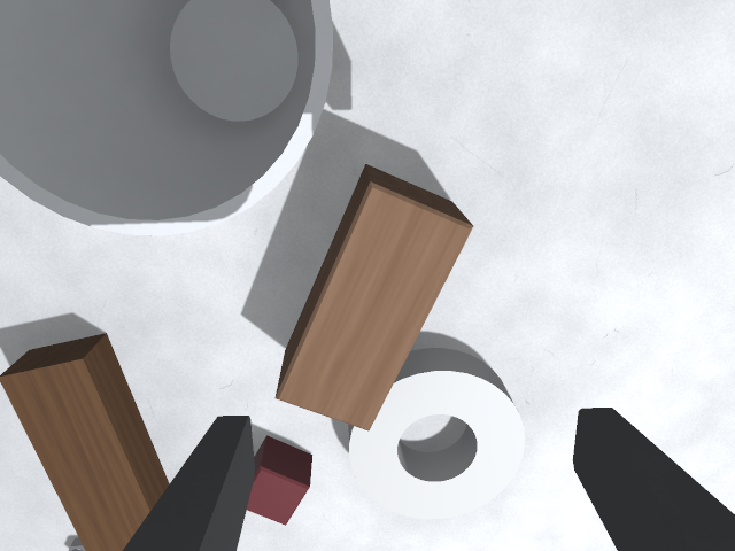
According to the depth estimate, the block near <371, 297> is 18.0 cm from the camera.
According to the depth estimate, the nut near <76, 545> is 25.0 cm from the camera.
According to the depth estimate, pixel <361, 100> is 19.7 cm from the camera.
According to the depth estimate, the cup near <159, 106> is 16.6 cm from the camera.
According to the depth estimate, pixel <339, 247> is 18.1 cm from the camera.
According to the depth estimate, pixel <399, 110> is 19.8 cm from the camera.
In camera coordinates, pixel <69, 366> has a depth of 20.3 cm.
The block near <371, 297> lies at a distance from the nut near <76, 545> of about 18.6 cm.
